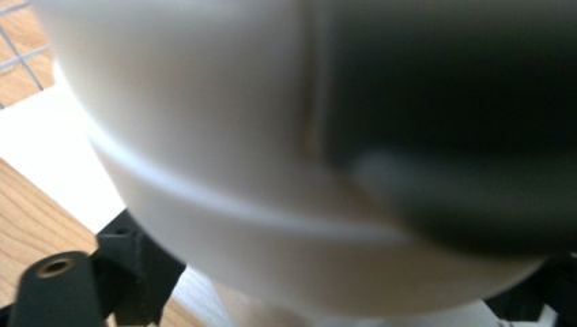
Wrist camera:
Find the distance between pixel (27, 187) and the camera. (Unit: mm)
I'd say 163 mm.
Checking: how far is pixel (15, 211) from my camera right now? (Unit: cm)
The depth is 15.3 cm.
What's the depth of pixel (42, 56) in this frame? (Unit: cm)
Its depth is about 25.5 cm.
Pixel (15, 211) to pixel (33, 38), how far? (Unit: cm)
Roughly 20.9 cm.
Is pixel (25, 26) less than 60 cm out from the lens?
yep
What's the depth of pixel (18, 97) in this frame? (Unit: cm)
Looks like 21.7 cm.
